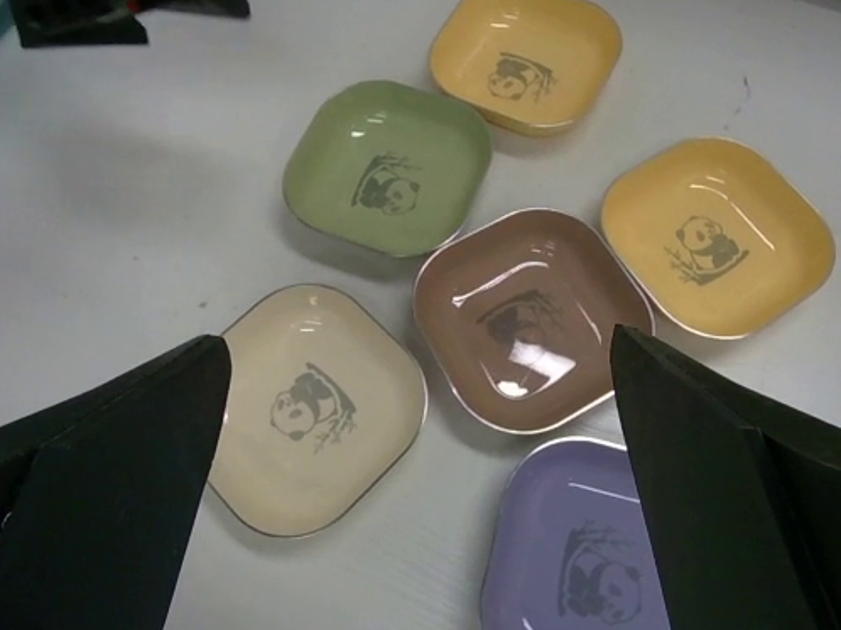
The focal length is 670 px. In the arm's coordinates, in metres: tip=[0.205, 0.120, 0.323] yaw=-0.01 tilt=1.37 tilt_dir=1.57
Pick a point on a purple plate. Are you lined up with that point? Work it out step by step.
Purple plate: at (571, 585)
Spot straight below the gripper: (450, 523)
Gap right in the image ≈ 0.072 m
Gap up in the image ≈ -0.036 m
Image right, in the arm's axes = (cos(yaw), sin(yaw)) = (cos(-0.01), sin(-0.01)) = (1.000, -0.010)
Image up, in the arm's axes = (-sin(yaw), cos(yaw)) = (0.010, 1.000)
Move = gap right · image right + gap up · image up = 0.072 · (1.000, -0.010) + (-0.036) · (0.010, 1.000) = (0.072, -0.037) m
Goal = tip + move = (0.205, 0.120) + (0.072, -0.037) = (0.277, 0.083) m
Length of the move = √(0.072² + (-0.037)²) = 0.081 m
Lined up (within 0.02 m)? 0.081 ≥ 0.02, so no
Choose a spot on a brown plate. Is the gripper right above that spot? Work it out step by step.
Brown plate: at (519, 304)
Spot straight below the gripper: (450, 523)
Gap right in the image ≈ 0.051 m
Gap up in the image ≈ 0.145 m
Image right, in the arm's axes = (cos(yaw), sin(yaw)) = (cos(-0.01), sin(-0.01)) = (1.000, -0.010)
Image up, in the arm's axes = (-sin(yaw), cos(yaw)) = (0.010, 1.000)
Move = gap right · image right + gap up · image up = 0.051 · (1.000, -0.010) + 0.145 · (0.010, 1.000) = (0.052, 0.144) m
Goal = tip + move = (0.205, 0.120) + (0.052, 0.144) = (0.257, 0.264) m
Length of the move = √(0.052² + 0.144²) = 0.153 m
Lined up (within 0.02 m)? 0.153 ≥ 0.02, so no
